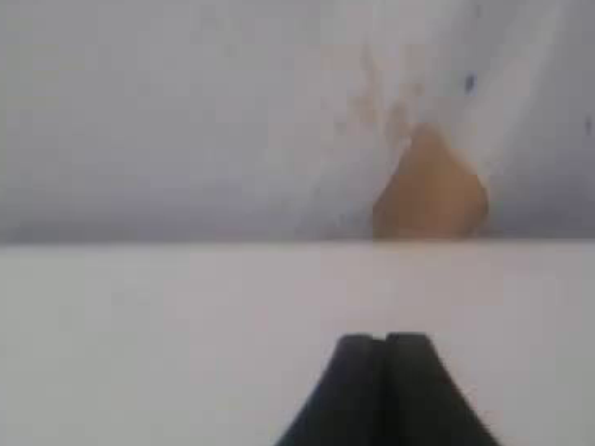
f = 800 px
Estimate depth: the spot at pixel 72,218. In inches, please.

The depth is 31.7 inches.

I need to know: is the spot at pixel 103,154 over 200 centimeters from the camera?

nope

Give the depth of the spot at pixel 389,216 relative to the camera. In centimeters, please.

The depth is 76.5 centimeters.

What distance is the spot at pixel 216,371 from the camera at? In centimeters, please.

About 56.9 centimeters from the camera.

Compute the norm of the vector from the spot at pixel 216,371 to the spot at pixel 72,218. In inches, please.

Best guess: 12.0 inches.

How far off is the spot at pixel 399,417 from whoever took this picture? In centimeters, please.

It's 9.3 centimeters away.

